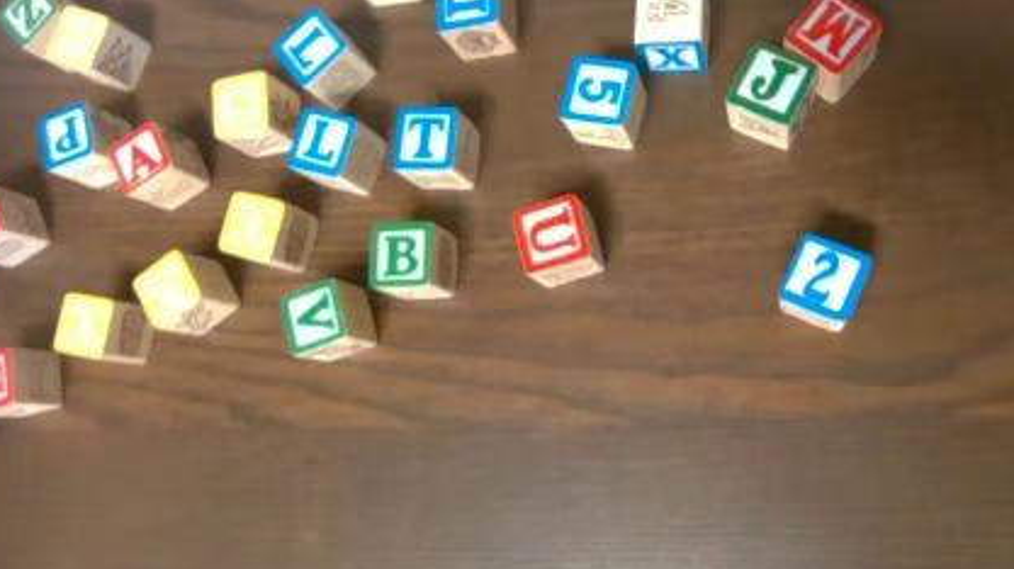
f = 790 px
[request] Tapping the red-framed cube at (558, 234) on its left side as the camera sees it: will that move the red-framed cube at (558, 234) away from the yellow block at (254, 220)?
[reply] yes
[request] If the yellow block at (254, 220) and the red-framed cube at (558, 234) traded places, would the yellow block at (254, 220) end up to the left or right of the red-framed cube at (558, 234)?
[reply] right
